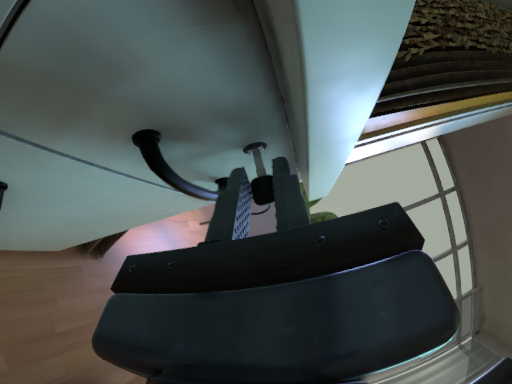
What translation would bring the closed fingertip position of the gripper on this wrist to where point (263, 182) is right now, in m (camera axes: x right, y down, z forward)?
(0.001, 0.006, -0.001)

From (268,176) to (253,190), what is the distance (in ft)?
0.049

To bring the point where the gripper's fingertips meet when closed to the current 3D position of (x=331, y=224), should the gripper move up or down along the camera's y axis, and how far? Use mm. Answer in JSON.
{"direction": "down", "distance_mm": 23}

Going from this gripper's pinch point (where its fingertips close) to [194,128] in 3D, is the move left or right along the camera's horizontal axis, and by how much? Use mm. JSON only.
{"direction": "left", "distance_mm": 39}

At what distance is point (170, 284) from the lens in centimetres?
6.2

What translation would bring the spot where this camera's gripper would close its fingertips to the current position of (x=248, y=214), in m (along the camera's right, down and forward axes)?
(-0.009, 0.027, -0.024)

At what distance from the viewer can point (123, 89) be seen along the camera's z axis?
69mm

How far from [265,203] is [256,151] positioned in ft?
0.131

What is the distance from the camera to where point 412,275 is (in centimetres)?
3.9

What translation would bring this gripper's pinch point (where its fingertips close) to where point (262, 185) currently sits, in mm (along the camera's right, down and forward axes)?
(1, 8, -1)

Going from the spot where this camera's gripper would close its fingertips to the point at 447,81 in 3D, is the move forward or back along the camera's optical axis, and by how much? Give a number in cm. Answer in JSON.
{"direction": "forward", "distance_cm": 13.8}

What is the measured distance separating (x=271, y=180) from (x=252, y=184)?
0.56 inches

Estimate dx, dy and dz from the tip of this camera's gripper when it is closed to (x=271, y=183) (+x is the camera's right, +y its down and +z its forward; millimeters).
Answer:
(7, 7, -2)

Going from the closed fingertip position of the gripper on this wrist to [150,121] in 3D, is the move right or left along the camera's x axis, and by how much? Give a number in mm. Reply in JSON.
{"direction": "left", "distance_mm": 57}

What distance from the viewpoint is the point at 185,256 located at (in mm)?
71

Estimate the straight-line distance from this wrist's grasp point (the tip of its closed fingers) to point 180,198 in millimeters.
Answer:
131

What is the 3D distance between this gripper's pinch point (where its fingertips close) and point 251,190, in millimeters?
14

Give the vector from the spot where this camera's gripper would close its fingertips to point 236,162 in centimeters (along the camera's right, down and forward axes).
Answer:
(-2.1, -1.2, 2.7)

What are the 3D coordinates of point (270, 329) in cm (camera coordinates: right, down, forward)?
(0.3, 3.1, 4.2)

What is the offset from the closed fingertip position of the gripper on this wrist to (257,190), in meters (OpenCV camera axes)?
(-0.003, 0.012, -0.001)
